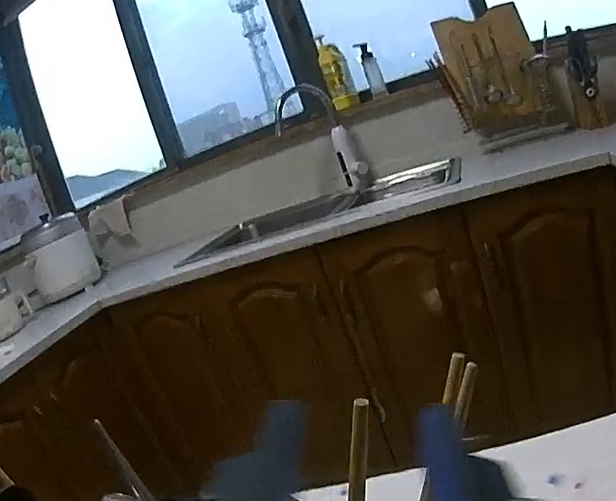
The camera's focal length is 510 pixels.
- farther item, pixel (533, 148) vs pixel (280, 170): pixel (280, 170)
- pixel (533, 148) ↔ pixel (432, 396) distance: 0.71 metres
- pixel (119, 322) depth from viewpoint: 1.46 metres
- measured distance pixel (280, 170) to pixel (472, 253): 0.84 metres
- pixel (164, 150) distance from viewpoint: 2.06 metres
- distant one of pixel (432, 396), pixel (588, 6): pixel (588, 6)
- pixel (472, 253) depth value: 1.12 metres
